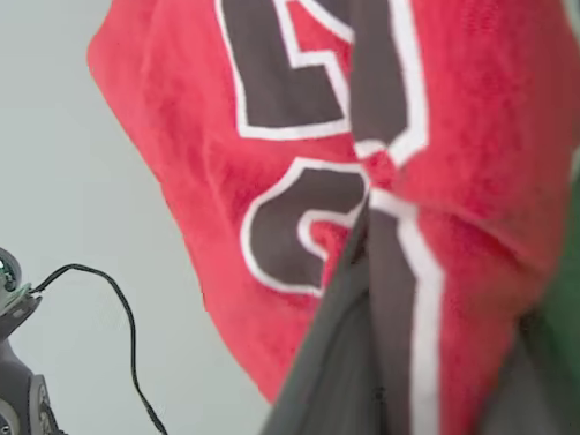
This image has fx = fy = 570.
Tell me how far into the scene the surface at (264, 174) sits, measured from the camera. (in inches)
4.6 in
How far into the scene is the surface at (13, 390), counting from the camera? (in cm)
32.3 cm
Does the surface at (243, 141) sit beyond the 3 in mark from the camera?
yes
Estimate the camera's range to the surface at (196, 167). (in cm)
14.9 cm
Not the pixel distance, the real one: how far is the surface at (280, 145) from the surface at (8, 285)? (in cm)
27.2 cm
